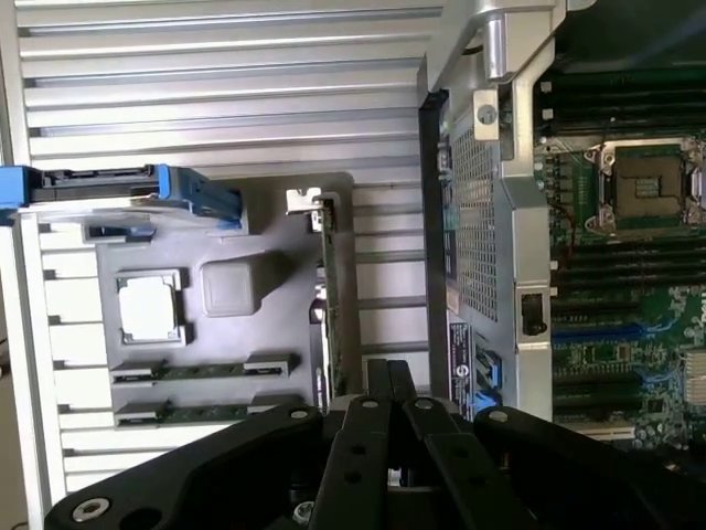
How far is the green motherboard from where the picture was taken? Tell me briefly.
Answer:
The green motherboard sits about 34.7 centimeters away.
